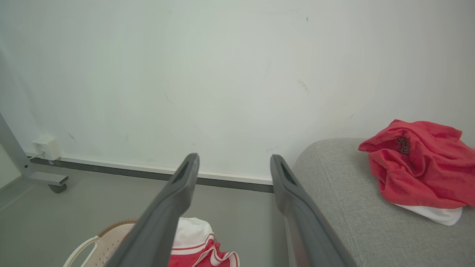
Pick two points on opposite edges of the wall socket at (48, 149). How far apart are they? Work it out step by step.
True size ≈ 11.1 cm
Opposite edges: (42, 136), (53, 160)
Apparent size = sqrt((53 - 42)^2 + (160 - 136)^2) = 26 px
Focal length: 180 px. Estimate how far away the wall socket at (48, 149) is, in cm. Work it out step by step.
Distance = focal length * true size / apparent size = 180 * 11.1 / 26 = 76.8 cm
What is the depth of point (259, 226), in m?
0.622
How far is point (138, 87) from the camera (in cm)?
59.7
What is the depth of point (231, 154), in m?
0.686
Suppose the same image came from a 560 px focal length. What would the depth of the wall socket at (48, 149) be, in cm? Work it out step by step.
Distance = focal length * true size / apparent size = 560 * 11.1 / 26 = 239.1 cm
